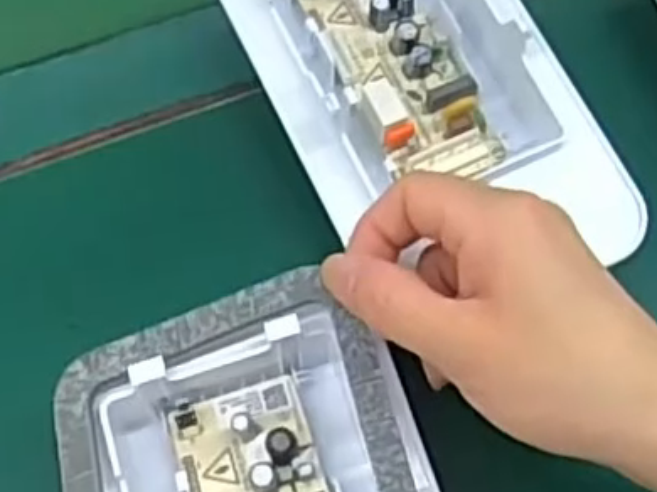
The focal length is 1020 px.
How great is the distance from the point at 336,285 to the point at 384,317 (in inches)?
0.94

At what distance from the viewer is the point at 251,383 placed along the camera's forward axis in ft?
1.120

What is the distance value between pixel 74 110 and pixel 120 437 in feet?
0.417

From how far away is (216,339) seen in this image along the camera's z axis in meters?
0.315

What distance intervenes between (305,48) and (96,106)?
0.083 metres

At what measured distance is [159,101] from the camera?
0.389 metres

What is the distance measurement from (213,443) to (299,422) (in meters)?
0.028

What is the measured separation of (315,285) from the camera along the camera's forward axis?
1.032 feet

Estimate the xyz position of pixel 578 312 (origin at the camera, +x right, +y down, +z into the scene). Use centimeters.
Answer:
(6.6, 1.7, 26.9)

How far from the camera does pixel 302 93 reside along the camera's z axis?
36.4 cm

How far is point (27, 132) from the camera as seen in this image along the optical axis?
0.392 m

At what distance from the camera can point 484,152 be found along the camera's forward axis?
37.0cm

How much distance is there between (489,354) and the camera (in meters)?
0.277

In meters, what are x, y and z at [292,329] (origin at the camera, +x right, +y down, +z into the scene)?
(-0.011, 0.025, 0.315)

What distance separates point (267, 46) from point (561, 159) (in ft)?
0.375

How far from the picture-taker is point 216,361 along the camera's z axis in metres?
0.316

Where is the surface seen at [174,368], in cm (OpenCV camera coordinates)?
(-4.6, 3.6, 31.4)
